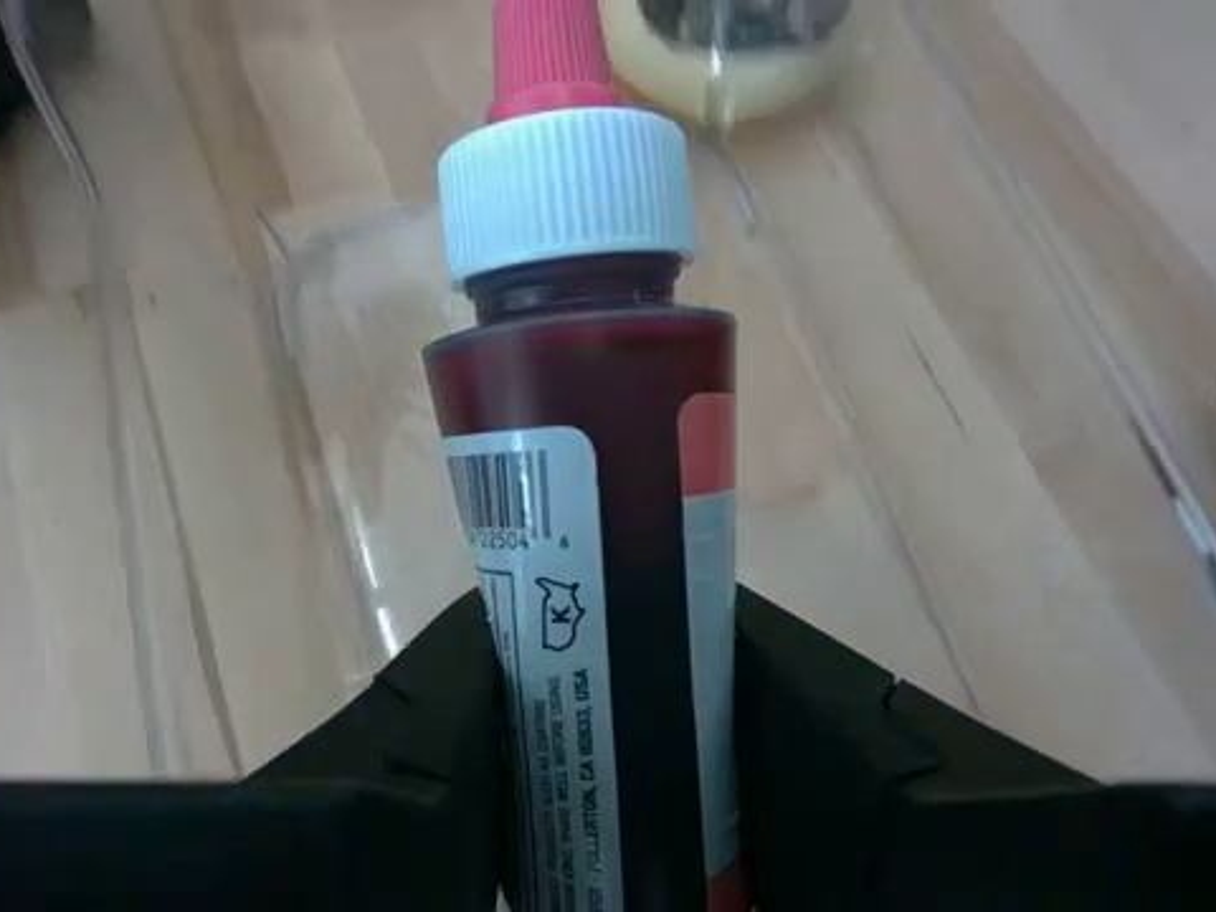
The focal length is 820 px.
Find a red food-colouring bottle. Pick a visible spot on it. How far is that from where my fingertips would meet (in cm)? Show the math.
Where the fingertips would meet: pixel (615, 606), depth: about 11.0 cm
Red food-colouring bottle: pixel (586, 383), depth: about 7.3 cm
Forward = object depth - fingertip depth = 7.3 - 11.0 = -3.7 cm
Right of the fingertips: about -0.6 cm
Down from the fingertips: about -2.6 cm
Distance = sqrt(forward^2 + right^2 + down^2) = sqrt((-3.7)^2 + (-0.6)^2 + (-2.6)^2) = 4.6 cm
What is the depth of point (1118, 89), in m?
0.253
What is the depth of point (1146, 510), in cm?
21.0
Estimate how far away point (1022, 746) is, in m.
0.063
